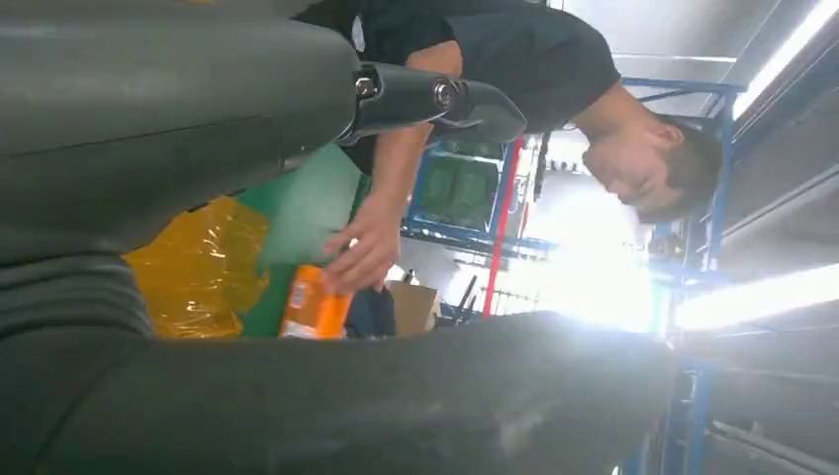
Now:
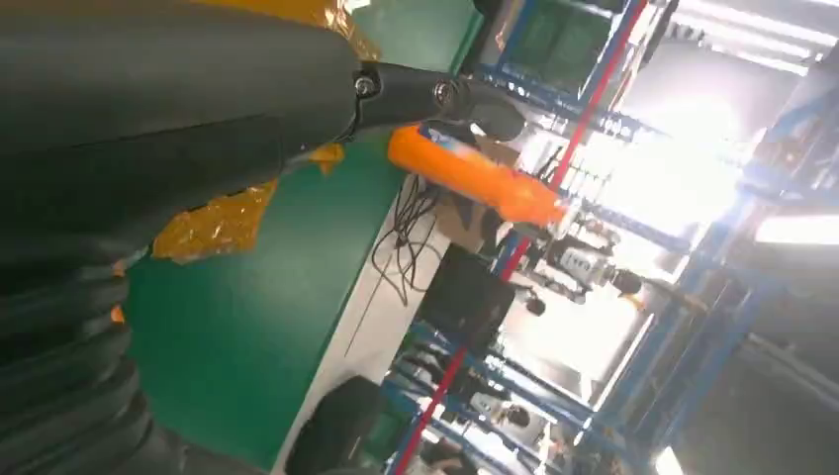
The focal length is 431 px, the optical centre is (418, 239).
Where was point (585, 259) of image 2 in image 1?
hidden
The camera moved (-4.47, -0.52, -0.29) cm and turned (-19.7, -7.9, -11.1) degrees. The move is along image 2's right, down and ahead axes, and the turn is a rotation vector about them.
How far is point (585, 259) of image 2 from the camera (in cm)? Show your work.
Same point in image 1: hidden, so can't triangulate
Estimated depth ≈ 337.5 cm
